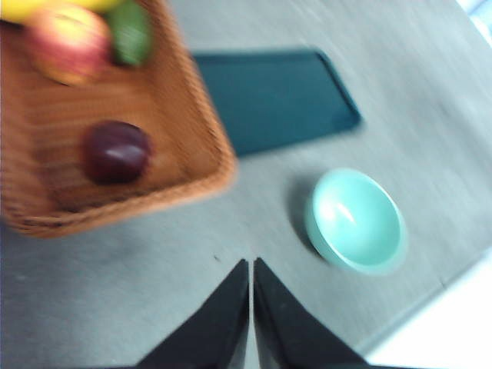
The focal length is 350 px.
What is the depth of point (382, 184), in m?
0.51
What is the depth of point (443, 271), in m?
0.49
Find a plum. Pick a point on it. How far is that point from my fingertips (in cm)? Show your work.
Where the fingertips would meet: pixel (254, 268), depth ≈ 12.3 cm
Plum: pixel (116, 151), depth ≈ 30.1 cm
Ahead = object depth − fingertip depth = 30.1 − 12.3 = 17.8 cm
Right of the fingertips ≈ -11.7 cm
Down from the fingertips ≈ -5.9 cm
Straight-line distance = √(ahead² + right² + down²) = √(17.8² + (-11.7)² + (-5.9)²) = 22.1 cm
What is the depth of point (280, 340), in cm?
7.4
